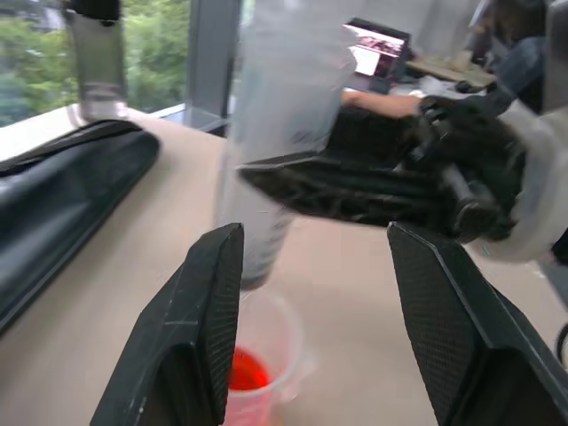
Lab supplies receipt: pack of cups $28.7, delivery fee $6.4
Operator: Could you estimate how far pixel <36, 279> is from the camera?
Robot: About 10 in from the camera.
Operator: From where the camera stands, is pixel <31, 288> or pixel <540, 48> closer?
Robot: Pixel <540, 48> sits closer.
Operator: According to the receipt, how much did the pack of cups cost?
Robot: $28.7
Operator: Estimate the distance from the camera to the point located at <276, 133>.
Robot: The point located at <276, 133> sits about 5 in away.
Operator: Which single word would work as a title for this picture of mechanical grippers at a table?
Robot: Robotics
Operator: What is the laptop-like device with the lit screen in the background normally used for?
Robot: It is used for computing tasks such as typing and viewing information.
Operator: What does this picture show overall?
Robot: A black robotic gripper is beside a clear container above a pale tabletop, near a whitish cup with something red in it, with windows and greenery behind.
